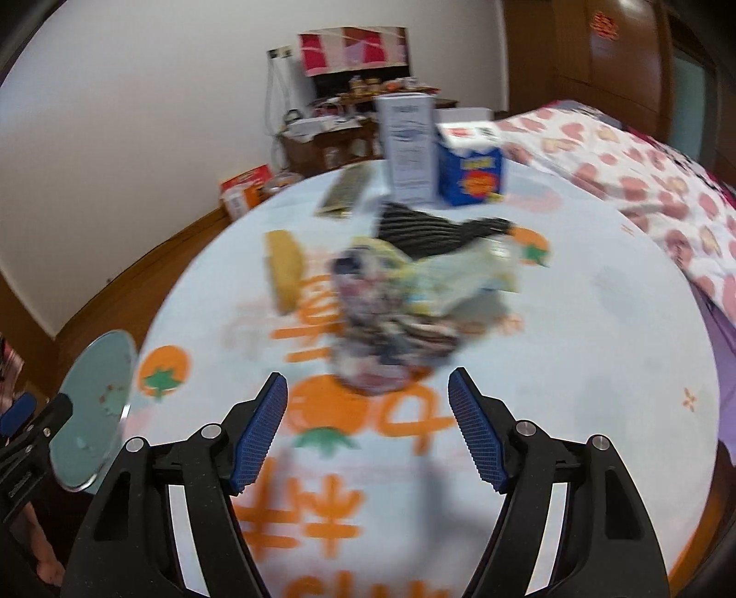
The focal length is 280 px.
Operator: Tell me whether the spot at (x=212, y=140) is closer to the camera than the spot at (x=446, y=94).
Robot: yes
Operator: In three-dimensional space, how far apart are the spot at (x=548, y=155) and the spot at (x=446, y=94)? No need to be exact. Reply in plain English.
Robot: About 256cm.
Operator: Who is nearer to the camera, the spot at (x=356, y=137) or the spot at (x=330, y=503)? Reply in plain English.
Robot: The spot at (x=330, y=503) is closest.
